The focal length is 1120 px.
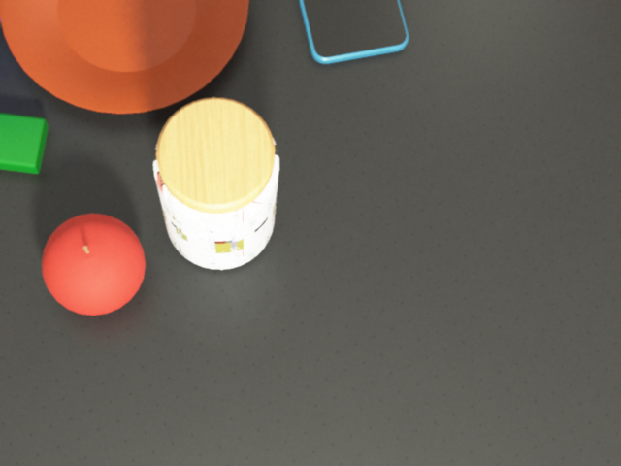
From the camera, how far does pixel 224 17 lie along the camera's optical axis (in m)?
0.835

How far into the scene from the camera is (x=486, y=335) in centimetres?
79.2

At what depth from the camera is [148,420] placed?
30.00 inches

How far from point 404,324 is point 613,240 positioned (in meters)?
0.169

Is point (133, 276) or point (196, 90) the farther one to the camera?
point (196, 90)

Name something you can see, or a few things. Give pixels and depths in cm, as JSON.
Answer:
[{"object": "jar", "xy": [217, 182], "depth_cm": 66.6}]

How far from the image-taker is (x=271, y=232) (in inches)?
31.21

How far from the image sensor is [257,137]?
67.6 cm

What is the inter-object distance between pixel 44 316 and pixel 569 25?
452mm

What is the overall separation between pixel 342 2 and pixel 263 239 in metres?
0.205

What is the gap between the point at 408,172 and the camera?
2.702 ft

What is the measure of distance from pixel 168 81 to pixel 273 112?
0.080 metres

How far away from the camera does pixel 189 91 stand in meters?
0.810

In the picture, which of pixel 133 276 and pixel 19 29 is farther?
pixel 19 29

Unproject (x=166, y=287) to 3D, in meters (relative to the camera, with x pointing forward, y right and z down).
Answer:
(0.789, -0.102, 0.039)

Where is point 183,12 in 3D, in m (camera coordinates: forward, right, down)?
(0.845, -0.096, -0.167)

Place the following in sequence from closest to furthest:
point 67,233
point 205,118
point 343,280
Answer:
1. point 205,118
2. point 67,233
3. point 343,280

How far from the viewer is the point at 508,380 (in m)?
0.784
